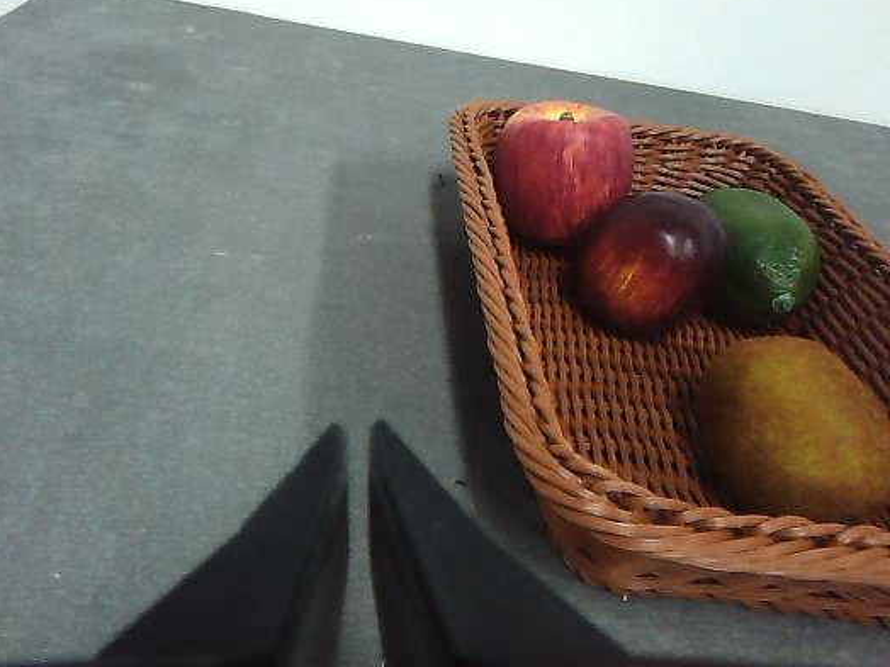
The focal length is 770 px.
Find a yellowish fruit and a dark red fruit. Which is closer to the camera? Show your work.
Yellowish fruit: at (794, 425), depth ≈ 24.5 cm
Dark red fruit: at (649, 257), depth ≈ 32.1 cm
Compare the depths: 24.5 < 32.1
Closer to the camera: yellowish fruit
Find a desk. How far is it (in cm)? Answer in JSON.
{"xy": [109, 277], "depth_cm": 34.1}
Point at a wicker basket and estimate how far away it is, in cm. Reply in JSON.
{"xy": [535, 360], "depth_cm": 23.6}
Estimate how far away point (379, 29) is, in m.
0.711
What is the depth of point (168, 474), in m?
0.255
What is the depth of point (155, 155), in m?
0.445
